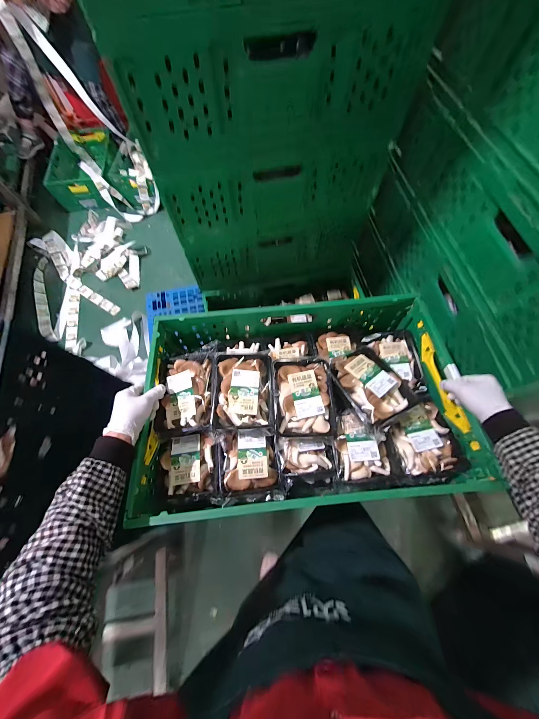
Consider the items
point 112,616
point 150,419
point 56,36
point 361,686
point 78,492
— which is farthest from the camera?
point 56,36

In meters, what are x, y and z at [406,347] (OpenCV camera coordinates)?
(0.318, -0.028, 0.599)

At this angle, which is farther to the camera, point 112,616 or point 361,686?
point 112,616

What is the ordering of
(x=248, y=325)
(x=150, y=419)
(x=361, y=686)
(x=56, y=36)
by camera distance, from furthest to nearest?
(x=56, y=36) → (x=248, y=325) → (x=150, y=419) → (x=361, y=686)

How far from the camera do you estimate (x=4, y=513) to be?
0.501 metres

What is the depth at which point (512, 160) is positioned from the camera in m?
0.514

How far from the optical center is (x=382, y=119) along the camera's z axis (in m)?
0.577

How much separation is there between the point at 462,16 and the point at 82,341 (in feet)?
6.248

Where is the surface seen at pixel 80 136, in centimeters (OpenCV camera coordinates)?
(-139.3, -163.9, 189.8)

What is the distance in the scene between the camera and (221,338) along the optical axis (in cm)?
64.1

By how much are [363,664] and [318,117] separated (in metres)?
0.864

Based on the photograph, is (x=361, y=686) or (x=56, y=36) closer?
(x=361, y=686)

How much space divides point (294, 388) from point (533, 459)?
354mm

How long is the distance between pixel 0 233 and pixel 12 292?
48.6 cm

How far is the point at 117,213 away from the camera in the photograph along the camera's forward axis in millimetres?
1840

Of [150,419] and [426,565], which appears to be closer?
[150,419]

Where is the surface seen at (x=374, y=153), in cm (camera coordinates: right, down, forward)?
(26.3, -51.5, 64.5)

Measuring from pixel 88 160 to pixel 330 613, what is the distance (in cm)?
295.1

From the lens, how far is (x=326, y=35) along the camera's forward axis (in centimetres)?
44.9

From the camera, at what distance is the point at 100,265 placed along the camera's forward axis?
168.5 centimetres

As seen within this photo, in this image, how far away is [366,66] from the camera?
49.0 centimetres

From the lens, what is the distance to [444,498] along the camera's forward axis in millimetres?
1100

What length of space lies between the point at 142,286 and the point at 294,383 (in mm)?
1554
